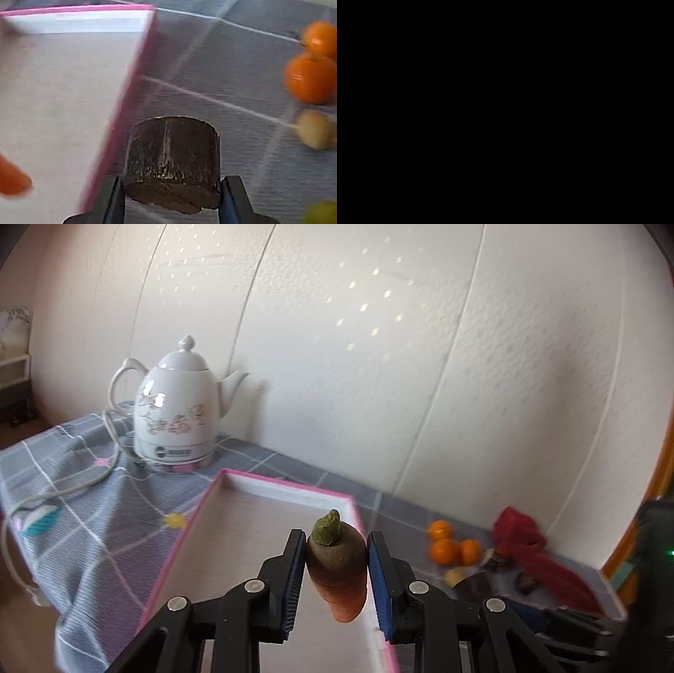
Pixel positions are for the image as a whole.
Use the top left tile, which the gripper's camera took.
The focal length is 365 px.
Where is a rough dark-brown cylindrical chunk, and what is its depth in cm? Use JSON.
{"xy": [171, 163], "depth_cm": 11.3}
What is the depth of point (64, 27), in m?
0.37
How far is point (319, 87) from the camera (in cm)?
25.4
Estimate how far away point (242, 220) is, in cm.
9.4
